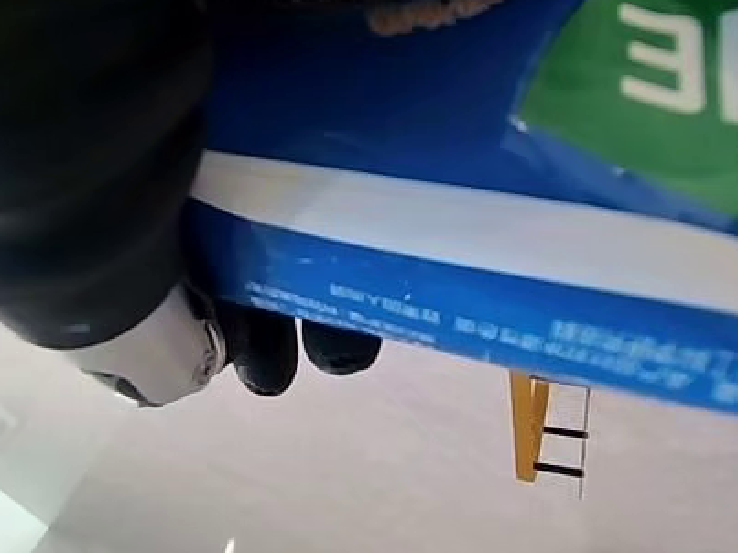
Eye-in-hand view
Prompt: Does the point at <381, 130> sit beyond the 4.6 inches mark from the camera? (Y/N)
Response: N

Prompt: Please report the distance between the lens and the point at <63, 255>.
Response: 3 inches

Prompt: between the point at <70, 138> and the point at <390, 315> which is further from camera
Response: The point at <390, 315>

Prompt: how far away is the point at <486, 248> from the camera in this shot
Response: 3 inches

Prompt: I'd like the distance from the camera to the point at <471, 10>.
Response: 3 inches

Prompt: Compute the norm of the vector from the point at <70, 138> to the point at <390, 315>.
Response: 2 inches

